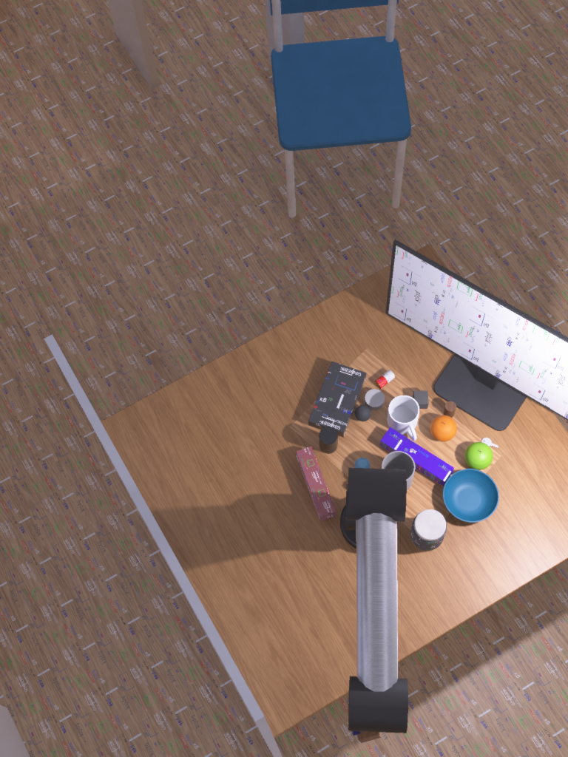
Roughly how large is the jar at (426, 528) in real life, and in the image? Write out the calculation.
Physical size ≈ 8.1 cm
Edge pixels: (412, 524), (444, 535)
Size in the image = √((444 - 412)² + (535 - 524)²) = 34 px
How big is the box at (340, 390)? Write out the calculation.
Physical size ≈ 17.2 cm
Edge pixels: (327, 426), (349, 367)
Size in the image = √((349 - 327)² + (426 - 367)²) = 63 px
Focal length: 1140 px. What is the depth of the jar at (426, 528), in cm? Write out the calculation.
Distance = focal length · physical size / size in the image = 1140 · 8.1 / 34 = 271.6 cm
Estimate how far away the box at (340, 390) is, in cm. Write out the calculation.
Distance = focal length · physical size / size in the image = 1140 · 17.2 / 63 = 311.2 cm
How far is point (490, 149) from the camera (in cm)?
426.4
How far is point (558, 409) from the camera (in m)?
2.835
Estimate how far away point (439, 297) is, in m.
2.724
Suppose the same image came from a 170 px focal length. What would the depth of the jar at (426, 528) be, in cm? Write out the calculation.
Distance = focal length · physical size / size in the image = 170 · 8.1 / 34 = 40.5 cm
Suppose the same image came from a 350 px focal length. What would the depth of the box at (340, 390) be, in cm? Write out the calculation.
Distance = focal length · physical size / size in the image = 350 · 17.2 / 63 = 95.6 cm
